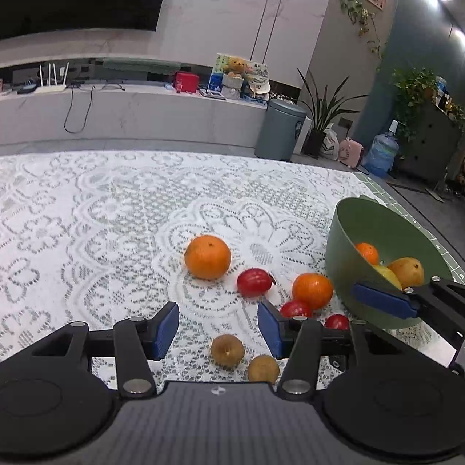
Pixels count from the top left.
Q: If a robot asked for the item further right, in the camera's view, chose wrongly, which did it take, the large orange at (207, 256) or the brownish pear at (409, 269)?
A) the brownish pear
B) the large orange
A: B)
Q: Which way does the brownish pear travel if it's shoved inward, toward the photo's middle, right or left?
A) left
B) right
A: A)
